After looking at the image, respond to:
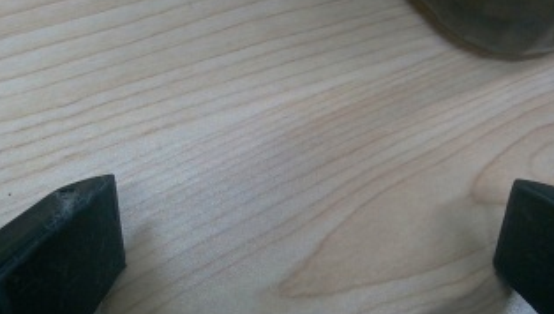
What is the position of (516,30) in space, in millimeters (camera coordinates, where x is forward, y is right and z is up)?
(116, 71, 37)

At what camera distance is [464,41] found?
130 millimetres

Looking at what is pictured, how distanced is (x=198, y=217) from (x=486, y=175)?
0.080 metres

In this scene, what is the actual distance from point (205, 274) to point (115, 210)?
27 mm

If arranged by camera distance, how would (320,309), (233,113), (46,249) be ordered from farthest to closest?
(233,113)
(320,309)
(46,249)

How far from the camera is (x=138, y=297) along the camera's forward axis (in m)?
0.090

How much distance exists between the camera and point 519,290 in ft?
0.258

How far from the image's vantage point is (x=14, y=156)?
0.108m

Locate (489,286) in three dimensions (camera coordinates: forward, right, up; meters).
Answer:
(0.092, 0.052, -0.032)

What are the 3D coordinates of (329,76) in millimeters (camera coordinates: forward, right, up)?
(122, 16, 25)

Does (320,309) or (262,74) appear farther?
(262,74)

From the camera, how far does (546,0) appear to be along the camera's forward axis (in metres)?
0.104

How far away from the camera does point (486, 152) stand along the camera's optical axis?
110 millimetres

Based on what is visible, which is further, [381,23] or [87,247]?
[381,23]

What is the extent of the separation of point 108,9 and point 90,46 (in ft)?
0.057

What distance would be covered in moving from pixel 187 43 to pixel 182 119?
0.098 feet

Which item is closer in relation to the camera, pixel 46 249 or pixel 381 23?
pixel 46 249

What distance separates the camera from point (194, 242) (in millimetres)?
97

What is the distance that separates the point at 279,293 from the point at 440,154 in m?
0.060

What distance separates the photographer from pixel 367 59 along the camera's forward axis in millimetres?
126

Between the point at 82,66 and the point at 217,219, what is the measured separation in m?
0.070

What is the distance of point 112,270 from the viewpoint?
81 mm

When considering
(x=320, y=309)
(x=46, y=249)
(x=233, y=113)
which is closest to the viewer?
(x=46, y=249)
